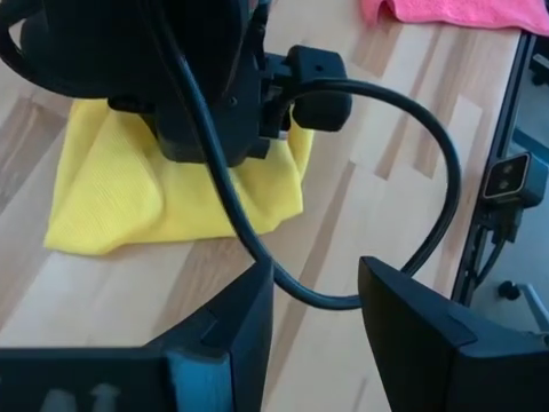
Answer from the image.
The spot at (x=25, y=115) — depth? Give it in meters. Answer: 0.285
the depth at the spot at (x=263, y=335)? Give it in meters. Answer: 0.084
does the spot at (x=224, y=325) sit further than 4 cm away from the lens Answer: yes
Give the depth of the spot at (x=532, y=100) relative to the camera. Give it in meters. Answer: 1.556
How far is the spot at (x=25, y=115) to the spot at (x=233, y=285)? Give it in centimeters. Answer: 28.4
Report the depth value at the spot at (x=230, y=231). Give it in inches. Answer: 11.6
